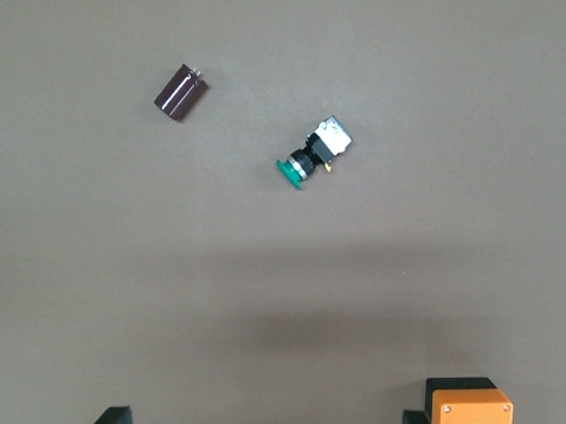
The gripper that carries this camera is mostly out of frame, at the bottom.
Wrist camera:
What side-to-side motion aligns the claw with the brown capacitor? No need to be exact. Tell me briefly. About 10 centimetres left, I think.
